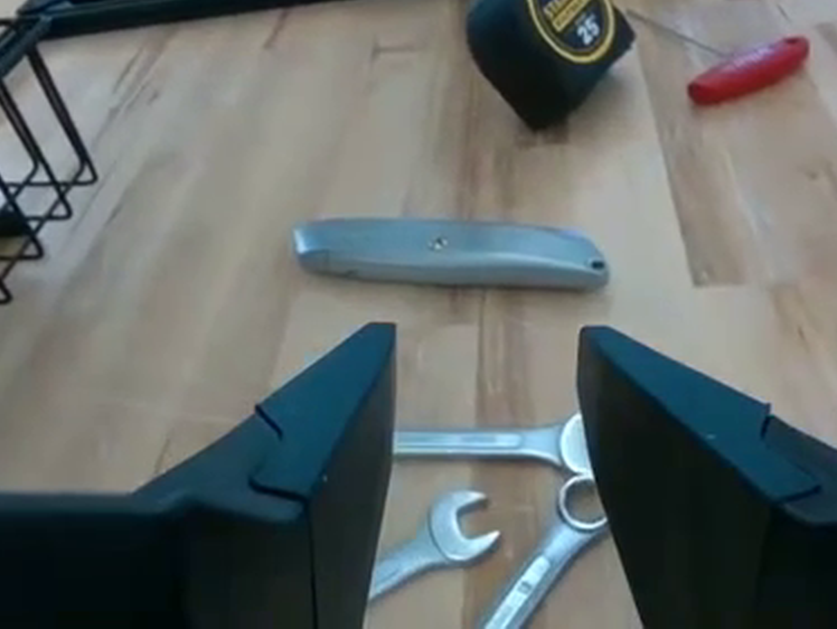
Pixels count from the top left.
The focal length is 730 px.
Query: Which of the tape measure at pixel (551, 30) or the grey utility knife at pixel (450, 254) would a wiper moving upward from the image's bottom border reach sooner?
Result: the grey utility knife
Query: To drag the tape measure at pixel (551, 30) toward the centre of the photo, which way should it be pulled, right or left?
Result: left
